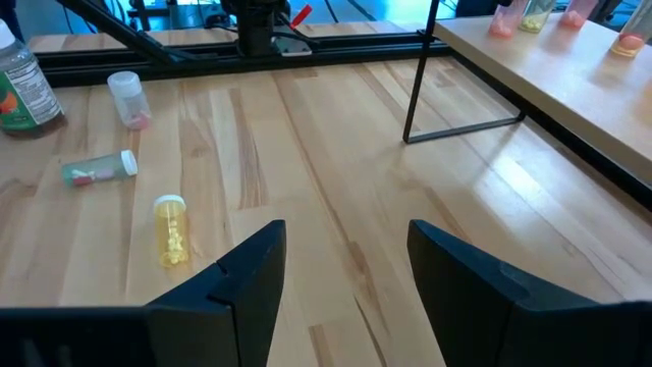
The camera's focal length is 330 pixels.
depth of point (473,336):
2.8 inches
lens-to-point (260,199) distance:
13.3 inches
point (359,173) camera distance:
14.8 inches
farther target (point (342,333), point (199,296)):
point (342,333)
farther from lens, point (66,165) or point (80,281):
point (66,165)
